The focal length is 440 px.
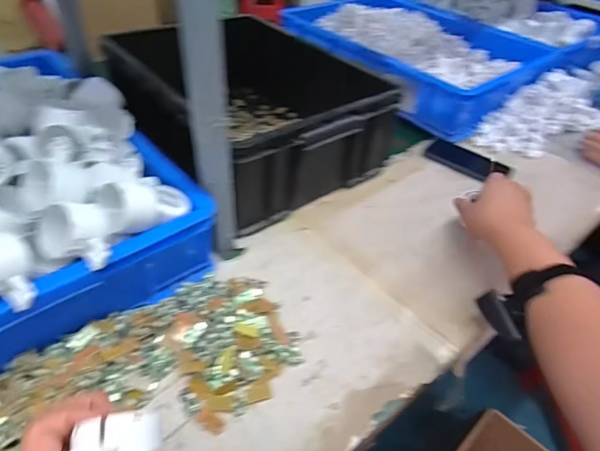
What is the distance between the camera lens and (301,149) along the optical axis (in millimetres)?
641

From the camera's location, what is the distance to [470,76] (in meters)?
1.135

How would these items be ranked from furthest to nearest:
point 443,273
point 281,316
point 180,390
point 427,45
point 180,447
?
1. point 427,45
2. point 443,273
3. point 281,316
4. point 180,390
5. point 180,447

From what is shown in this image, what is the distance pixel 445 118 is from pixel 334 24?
42.9 centimetres

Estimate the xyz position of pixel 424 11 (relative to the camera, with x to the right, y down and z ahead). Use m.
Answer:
(0.367, -0.632, 1.297)

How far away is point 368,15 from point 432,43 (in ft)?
0.621

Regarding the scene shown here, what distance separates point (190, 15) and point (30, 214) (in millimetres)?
263

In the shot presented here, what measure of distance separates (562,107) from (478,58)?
289 mm

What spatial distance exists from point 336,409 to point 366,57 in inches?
32.54

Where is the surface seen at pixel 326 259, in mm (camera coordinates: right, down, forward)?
(39, 49, 657)

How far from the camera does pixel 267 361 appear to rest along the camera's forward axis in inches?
20.56

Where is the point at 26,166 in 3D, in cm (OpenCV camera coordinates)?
(-30.6, -6.6, 49.7)

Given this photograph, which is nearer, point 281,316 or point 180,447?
point 180,447

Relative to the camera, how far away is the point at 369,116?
0.713 meters

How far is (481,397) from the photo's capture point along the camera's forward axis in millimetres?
1344

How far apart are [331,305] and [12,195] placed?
0.391 m

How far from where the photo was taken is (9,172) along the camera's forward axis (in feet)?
1.603

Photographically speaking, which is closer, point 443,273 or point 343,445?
point 343,445

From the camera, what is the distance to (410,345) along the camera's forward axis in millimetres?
554

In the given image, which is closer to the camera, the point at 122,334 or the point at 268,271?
the point at 122,334

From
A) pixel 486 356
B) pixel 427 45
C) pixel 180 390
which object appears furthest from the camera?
pixel 486 356

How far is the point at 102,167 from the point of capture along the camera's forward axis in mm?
519

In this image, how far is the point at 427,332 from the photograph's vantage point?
0.572m
